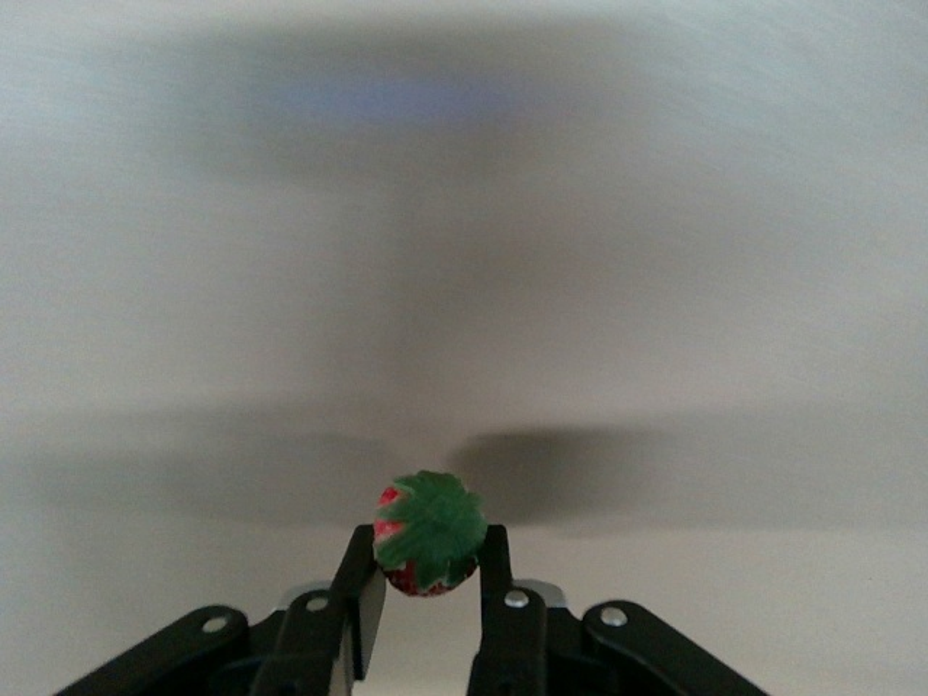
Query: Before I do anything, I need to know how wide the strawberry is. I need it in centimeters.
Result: 2.8
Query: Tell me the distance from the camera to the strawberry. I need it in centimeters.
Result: 13.8
